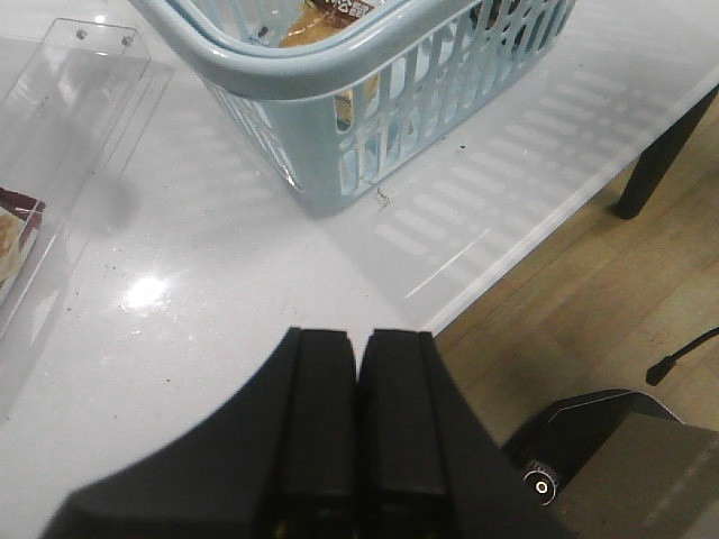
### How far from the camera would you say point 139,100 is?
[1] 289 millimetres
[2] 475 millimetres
[2] 475 millimetres

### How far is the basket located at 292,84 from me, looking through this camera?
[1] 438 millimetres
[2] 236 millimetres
[2] 236 millimetres

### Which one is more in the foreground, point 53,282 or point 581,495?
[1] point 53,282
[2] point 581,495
[1] point 53,282

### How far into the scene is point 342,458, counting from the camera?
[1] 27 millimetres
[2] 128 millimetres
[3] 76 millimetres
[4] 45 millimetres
[3] 76 millimetres

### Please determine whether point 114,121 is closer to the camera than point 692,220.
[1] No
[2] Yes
[2] Yes

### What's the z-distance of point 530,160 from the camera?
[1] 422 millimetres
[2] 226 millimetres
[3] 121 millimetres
[1] 422 millimetres

